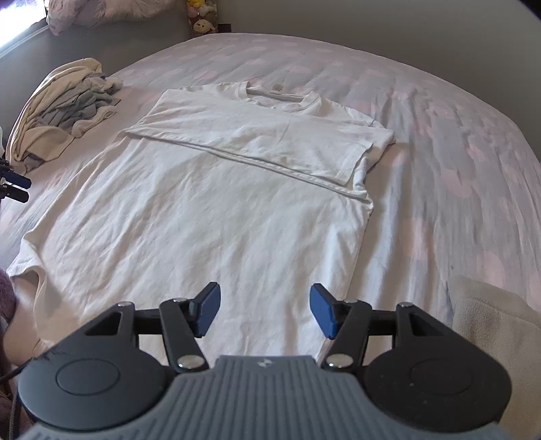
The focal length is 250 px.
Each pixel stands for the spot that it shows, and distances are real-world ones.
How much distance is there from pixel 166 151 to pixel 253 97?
252mm

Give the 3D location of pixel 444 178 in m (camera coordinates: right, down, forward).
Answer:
(0.330, -0.092, 0.378)

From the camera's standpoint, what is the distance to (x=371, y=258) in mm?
288

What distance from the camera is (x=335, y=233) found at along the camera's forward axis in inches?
12.06

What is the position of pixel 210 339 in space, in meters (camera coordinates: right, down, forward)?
(-0.057, 0.114, 0.237)

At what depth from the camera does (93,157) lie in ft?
1.400

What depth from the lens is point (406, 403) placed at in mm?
39

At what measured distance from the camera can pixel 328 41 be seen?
1502 mm

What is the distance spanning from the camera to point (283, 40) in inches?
36.18

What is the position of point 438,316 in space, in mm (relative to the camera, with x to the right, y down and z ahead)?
(205, 106, 237)

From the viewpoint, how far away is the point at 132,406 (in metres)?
0.038

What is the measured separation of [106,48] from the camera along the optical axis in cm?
117.6

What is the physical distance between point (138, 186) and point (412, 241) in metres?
0.413

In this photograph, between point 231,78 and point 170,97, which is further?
point 231,78

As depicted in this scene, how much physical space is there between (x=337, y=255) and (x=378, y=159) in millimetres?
214

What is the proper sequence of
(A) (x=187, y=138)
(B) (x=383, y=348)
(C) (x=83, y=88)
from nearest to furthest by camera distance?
(B) (x=383, y=348) < (A) (x=187, y=138) < (C) (x=83, y=88)

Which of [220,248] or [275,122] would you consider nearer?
[220,248]

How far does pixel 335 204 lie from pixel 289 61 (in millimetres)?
643

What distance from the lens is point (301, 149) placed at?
40.7cm

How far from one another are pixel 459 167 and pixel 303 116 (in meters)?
0.344

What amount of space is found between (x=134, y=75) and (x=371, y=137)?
0.850 m

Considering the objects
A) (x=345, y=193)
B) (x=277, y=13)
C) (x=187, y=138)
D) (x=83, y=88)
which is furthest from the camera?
(x=277, y=13)

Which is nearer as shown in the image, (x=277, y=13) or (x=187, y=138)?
(x=187, y=138)
